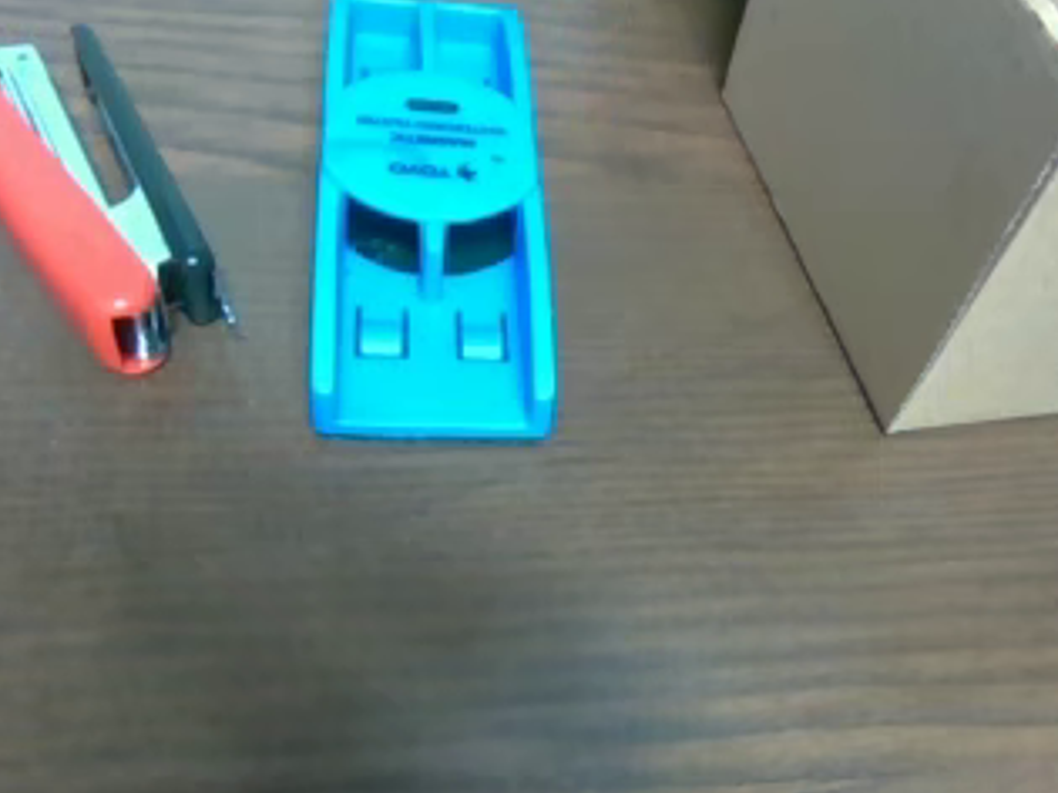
the blue magnetic whiteboard duster depth - 25 cm
object width the blue magnetic whiteboard duster - 5 cm
